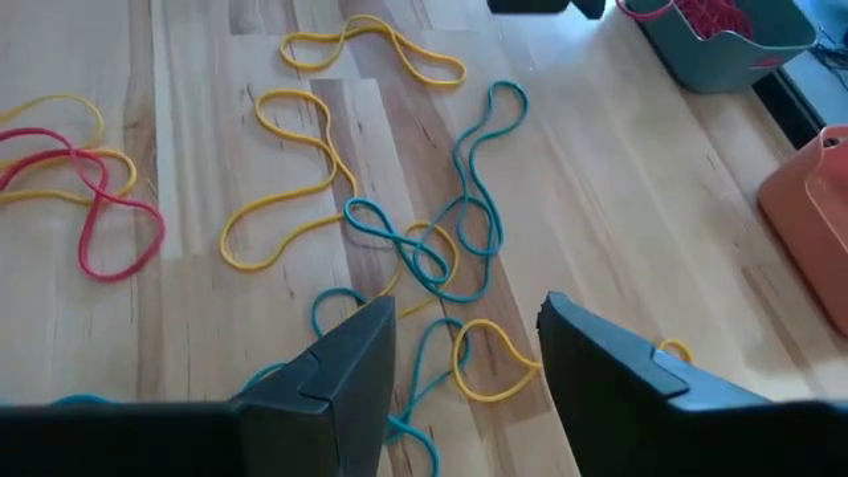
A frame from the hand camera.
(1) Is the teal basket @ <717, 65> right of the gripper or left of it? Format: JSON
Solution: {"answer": "right"}
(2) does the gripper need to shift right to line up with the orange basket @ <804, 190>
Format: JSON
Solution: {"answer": true}
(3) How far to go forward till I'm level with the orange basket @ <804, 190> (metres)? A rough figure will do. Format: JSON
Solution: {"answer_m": 0.19}
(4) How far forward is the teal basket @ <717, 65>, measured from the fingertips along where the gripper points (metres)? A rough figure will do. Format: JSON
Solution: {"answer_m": 0.28}
